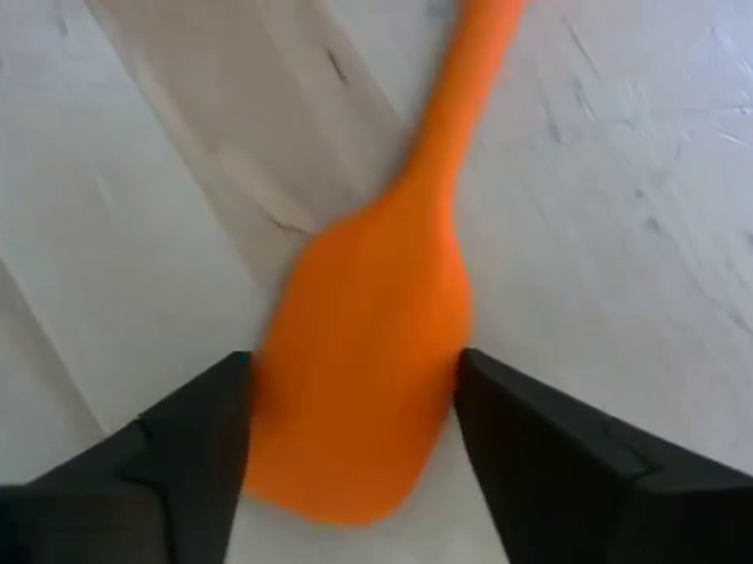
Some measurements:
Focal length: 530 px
gripper line to the handle @ (459, 82), vertical (wrist cam) ... 5.7 cm up
range to the handle @ (459, 82) ... 8.2 cm
the handle @ (459, 82) L/R ... Right
